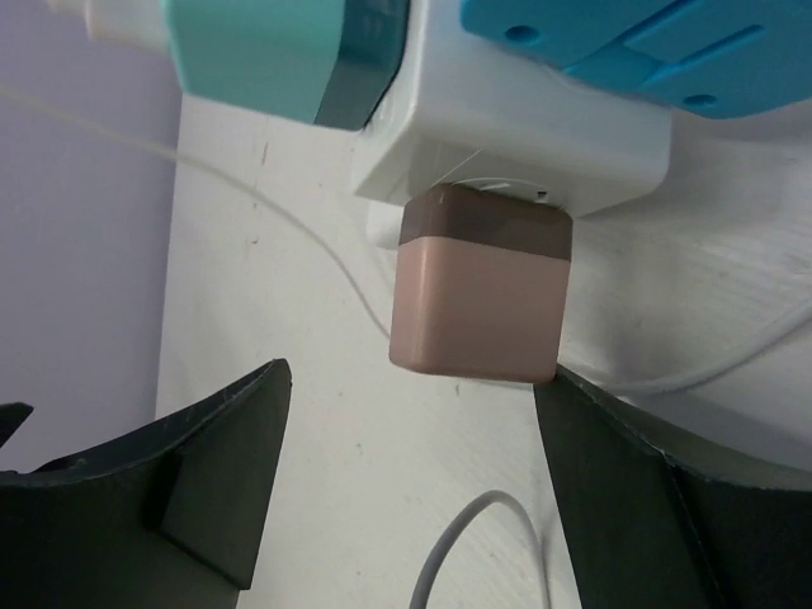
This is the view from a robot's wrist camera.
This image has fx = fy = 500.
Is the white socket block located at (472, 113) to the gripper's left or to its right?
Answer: right
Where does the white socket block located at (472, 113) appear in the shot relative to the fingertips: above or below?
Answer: above
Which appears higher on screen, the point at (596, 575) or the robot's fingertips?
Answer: the robot's fingertips
